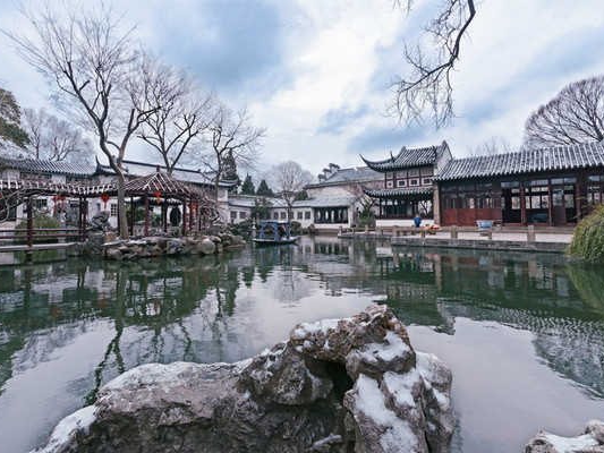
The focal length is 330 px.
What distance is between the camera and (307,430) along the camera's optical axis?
7.03ft

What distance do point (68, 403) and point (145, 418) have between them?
113 cm

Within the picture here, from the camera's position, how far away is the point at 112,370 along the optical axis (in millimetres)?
3297

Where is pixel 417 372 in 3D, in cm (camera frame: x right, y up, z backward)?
(71, -90, -209)

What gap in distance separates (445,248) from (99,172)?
86.6 feet

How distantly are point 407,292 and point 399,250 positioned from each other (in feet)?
28.1

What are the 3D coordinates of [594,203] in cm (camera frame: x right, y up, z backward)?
(1435, 114, -1704)

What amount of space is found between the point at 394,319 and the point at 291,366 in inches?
29.9

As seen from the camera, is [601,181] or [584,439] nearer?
[584,439]

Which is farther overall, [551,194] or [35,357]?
[551,194]

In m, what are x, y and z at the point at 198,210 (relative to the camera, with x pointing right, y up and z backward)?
(-5.41, 0.85, -17.20)

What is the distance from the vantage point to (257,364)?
2351 mm

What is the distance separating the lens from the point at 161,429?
7.01 ft

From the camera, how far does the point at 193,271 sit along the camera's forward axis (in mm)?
9534

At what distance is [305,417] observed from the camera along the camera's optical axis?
2.18 meters

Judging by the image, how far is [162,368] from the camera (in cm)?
267

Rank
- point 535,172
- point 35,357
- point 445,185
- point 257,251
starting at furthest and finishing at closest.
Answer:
point 445,185
point 535,172
point 257,251
point 35,357

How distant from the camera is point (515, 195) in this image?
806 inches

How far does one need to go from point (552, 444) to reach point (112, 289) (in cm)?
755

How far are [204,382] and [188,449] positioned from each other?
475 mm

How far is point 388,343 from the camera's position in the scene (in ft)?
7.00

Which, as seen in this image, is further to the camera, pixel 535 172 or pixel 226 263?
pixel 535 172

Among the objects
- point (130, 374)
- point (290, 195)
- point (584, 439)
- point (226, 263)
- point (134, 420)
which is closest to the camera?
point (584, 439)
